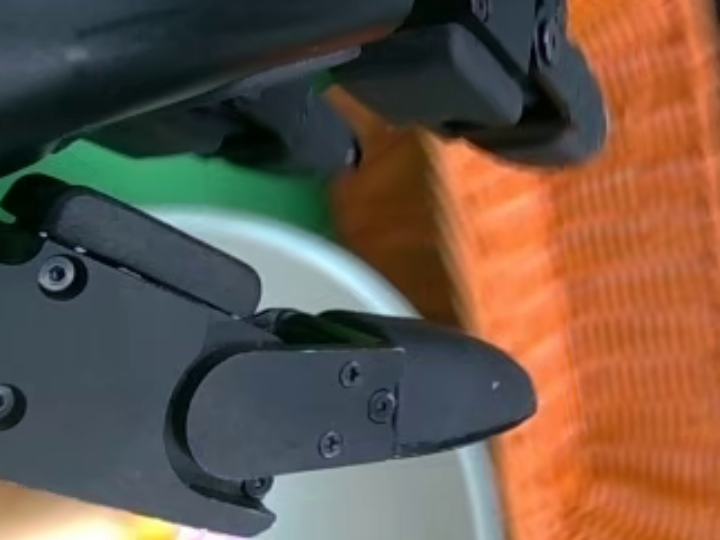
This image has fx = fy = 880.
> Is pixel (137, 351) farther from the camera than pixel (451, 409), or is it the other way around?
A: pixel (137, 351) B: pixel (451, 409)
B
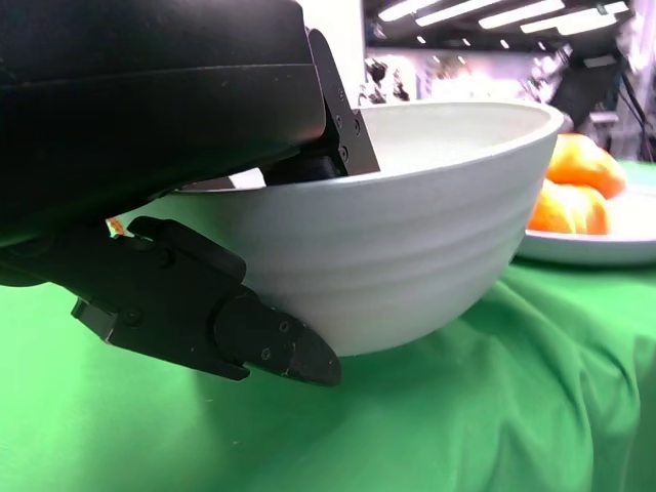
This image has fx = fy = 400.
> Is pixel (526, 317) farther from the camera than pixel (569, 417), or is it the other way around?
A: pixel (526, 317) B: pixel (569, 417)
A
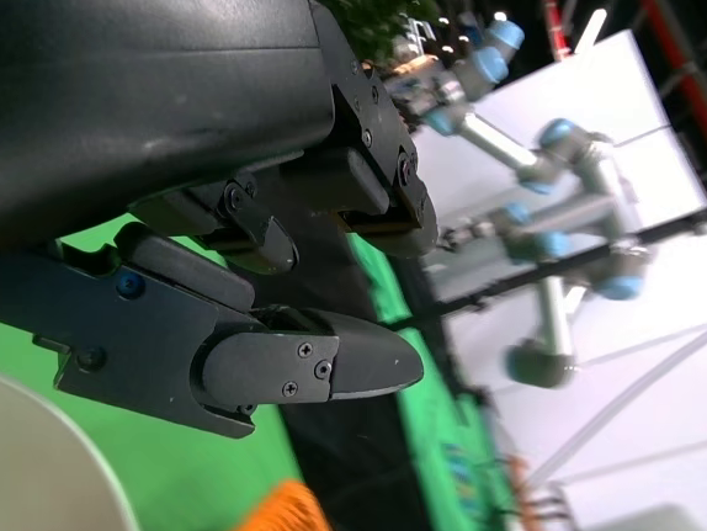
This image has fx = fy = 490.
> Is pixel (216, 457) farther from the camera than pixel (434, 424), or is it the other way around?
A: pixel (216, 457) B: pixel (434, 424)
B
